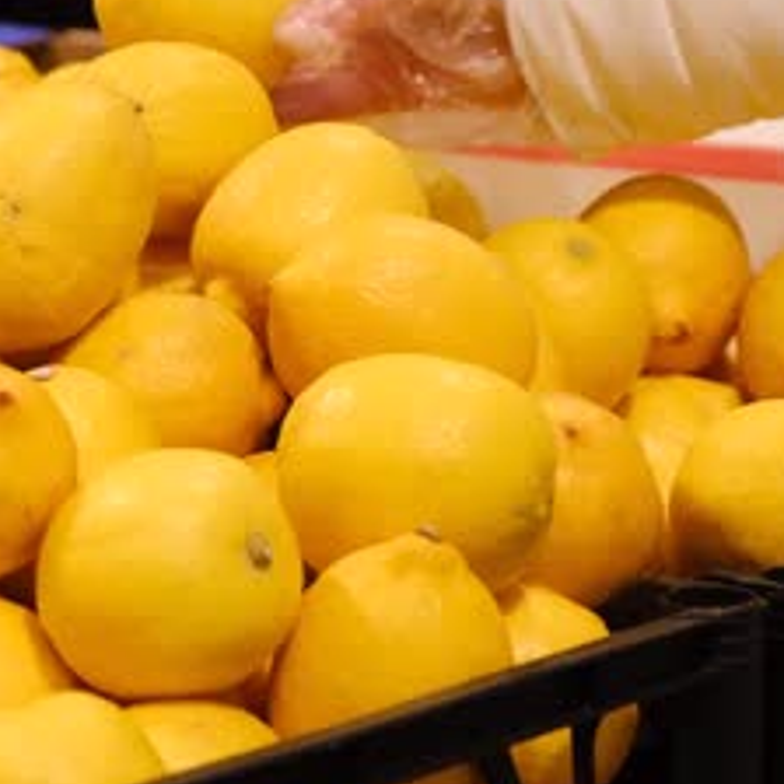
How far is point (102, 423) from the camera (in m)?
1.10
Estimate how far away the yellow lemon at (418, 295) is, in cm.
114.4
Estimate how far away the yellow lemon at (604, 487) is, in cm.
112.0
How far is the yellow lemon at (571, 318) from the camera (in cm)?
128.4
